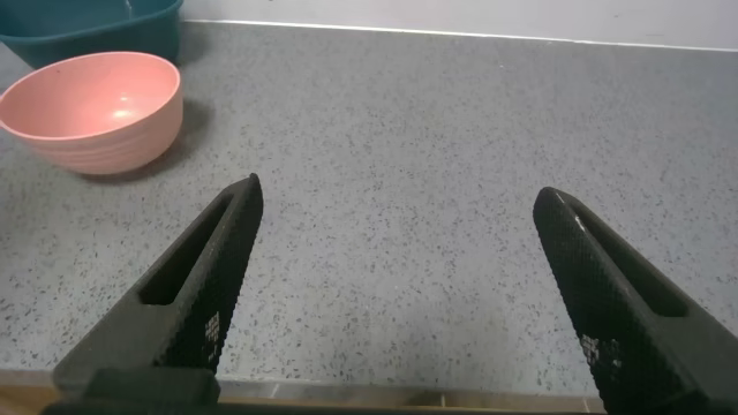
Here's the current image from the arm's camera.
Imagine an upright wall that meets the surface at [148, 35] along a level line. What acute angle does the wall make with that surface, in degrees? ~21 degrees
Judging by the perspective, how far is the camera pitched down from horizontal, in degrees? ~46 degrees
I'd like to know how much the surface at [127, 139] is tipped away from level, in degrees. ~72 degrees
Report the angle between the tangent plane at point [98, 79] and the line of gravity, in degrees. ~25 degrees
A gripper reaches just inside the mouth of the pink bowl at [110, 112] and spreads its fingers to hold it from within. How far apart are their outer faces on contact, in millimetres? ~134 mm
